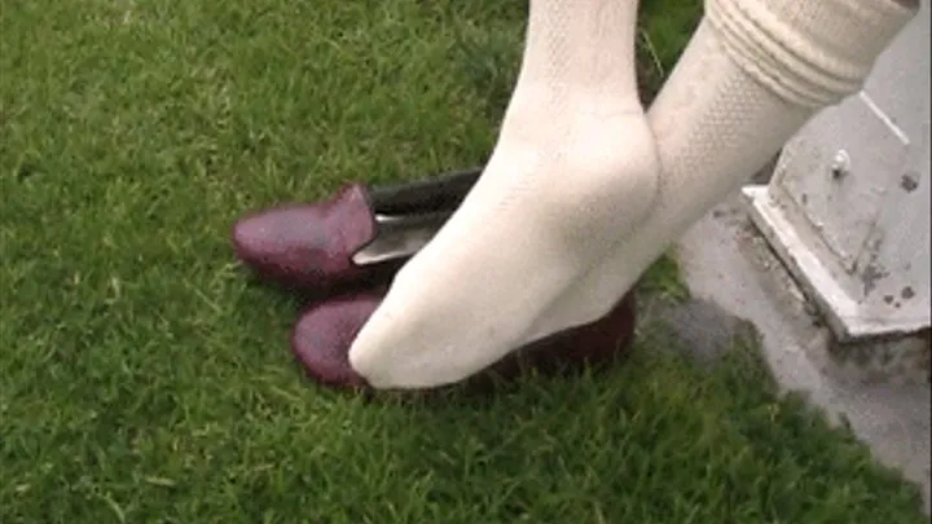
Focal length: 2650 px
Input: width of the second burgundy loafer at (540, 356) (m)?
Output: 0.09
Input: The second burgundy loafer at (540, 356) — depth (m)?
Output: 1.96
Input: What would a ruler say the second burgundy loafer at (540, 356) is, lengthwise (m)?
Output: 0.25
